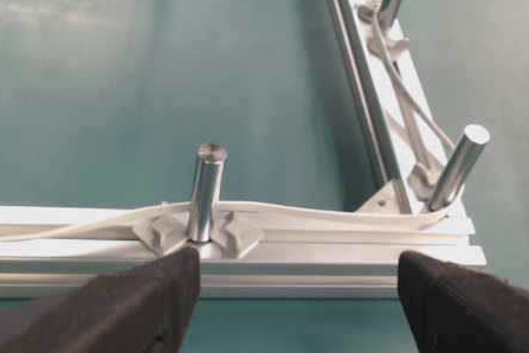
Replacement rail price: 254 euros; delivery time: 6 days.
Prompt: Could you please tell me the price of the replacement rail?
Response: 254 euros

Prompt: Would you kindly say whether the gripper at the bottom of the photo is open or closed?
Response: The gripper is open.

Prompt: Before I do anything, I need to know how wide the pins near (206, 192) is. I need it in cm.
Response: 1.2

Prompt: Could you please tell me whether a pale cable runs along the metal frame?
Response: Yes, it does.

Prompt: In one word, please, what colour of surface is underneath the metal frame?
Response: Green

